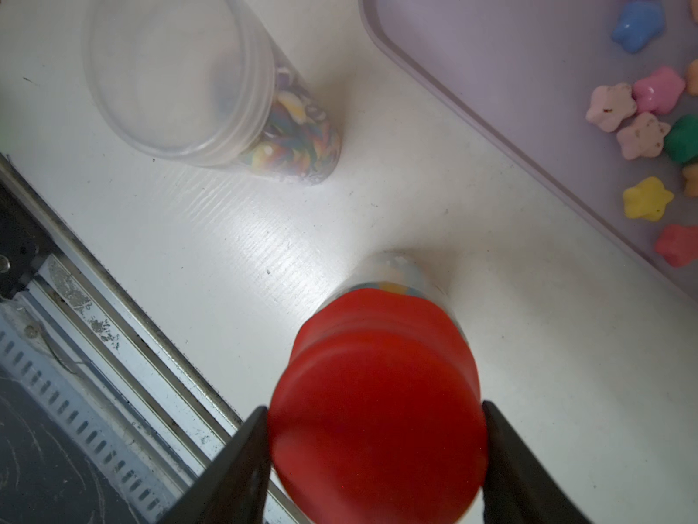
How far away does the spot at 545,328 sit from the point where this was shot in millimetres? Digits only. 192
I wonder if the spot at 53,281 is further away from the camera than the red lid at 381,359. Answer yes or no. yes
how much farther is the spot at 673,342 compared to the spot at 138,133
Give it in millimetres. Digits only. 86
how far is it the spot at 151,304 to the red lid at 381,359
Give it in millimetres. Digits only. 237
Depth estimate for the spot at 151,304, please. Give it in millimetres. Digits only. 244
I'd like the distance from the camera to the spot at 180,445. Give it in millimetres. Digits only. 258
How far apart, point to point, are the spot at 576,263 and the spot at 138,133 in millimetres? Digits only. 234
